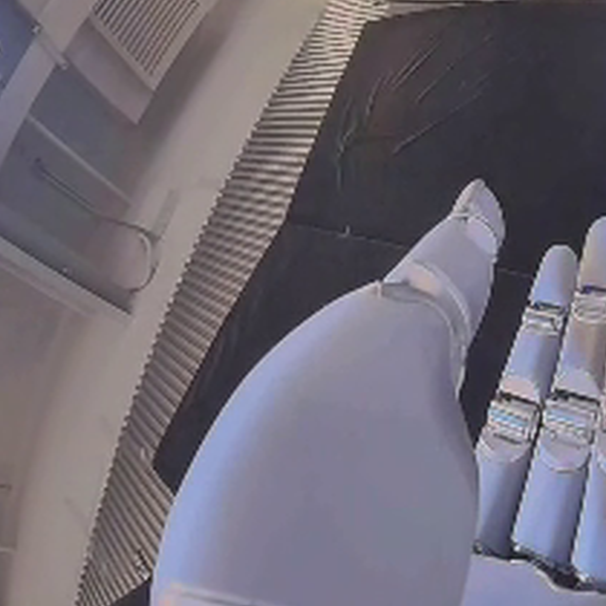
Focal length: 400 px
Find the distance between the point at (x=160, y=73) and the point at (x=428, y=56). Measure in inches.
approx. 57.1 in
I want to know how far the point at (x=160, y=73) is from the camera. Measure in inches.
approx. 75.5 in
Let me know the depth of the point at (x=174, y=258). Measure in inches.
approx. 67.3 in
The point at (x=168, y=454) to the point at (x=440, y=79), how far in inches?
approx. 47.0 in
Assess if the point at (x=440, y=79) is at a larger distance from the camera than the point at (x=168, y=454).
no
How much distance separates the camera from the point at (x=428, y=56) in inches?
approx. 42.2 in
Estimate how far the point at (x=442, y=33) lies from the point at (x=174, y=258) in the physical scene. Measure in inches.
approx. 50.1 in
